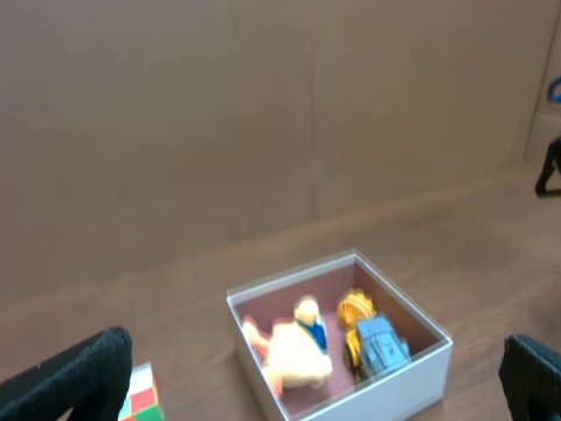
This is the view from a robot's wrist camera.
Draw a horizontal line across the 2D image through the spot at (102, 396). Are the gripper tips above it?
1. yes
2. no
1
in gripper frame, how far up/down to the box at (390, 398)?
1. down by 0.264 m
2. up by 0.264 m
1
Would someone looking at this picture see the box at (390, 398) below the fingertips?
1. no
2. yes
2
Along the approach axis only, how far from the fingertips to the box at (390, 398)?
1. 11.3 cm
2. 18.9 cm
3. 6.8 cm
2
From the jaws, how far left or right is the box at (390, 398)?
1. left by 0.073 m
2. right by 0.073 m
2
